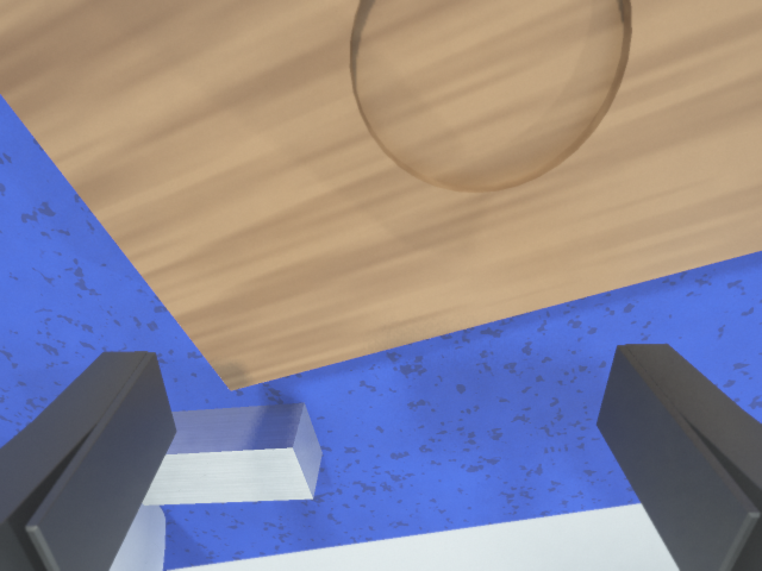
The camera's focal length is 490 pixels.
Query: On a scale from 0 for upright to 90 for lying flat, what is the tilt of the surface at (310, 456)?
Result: Roughly 0 degrees.
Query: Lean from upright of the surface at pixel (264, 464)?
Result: Roughly 90 degrees.
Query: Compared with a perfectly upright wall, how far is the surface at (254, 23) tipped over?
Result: Roughly 90 degrees.
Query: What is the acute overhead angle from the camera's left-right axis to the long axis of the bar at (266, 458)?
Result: Roughly 9 degrees.
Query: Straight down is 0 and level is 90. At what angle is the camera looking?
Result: Roughly 34 degrees.
